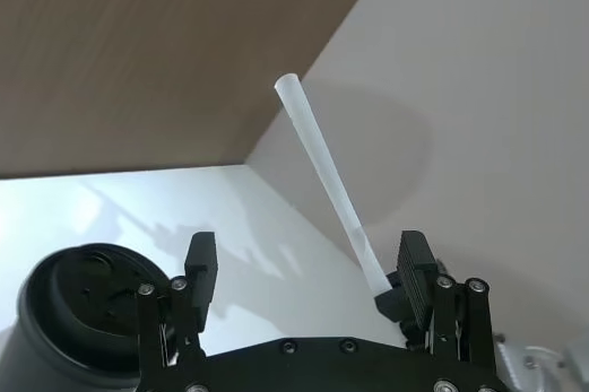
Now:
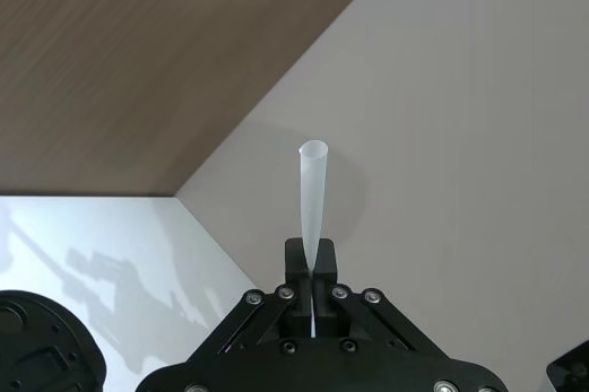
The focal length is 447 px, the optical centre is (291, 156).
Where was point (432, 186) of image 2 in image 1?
[499, 124]
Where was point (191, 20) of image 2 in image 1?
out of view
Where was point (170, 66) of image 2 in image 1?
[218, 37]
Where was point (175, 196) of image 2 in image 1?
[245, 163]
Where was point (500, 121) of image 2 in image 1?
[569, 45]
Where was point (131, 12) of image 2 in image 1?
out of view
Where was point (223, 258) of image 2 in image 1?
[296, 217]
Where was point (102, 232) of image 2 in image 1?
[179, 200]
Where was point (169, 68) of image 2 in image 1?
[218, 39]
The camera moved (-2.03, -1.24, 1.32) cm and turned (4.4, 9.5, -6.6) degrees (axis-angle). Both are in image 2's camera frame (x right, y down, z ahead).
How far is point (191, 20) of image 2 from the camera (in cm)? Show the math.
In image 1: out of view, so can't triangulate
Depth ≈ 47.1 cm
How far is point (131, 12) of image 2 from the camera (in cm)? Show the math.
In image 1: out of view, so can't triangulate
Depth ≈ 39.8 cm
